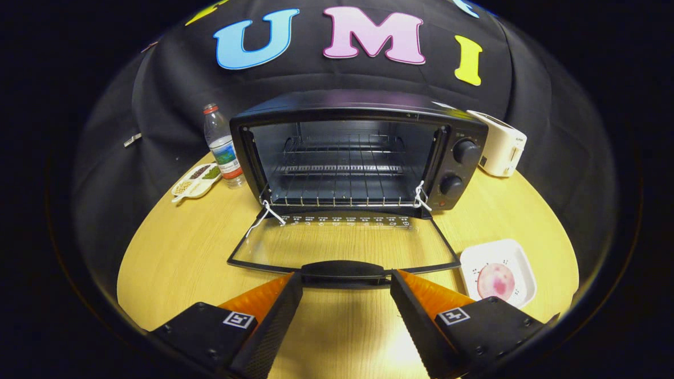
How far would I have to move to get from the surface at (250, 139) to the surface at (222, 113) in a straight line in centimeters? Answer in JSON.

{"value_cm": 55.3}

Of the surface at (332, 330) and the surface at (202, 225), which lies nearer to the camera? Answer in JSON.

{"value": "surface at (332, 330)"}

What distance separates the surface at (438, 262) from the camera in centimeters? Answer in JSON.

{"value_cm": 21.9}

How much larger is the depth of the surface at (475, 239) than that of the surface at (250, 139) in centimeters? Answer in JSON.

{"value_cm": 3.2}

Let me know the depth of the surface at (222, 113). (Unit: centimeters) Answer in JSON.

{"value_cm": 55.4}

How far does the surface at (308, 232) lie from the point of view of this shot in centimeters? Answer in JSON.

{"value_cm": 28.5}

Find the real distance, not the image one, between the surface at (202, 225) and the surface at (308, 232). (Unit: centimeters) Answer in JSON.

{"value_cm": 23.6}

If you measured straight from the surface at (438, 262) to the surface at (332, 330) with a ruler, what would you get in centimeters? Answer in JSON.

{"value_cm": 18.2}

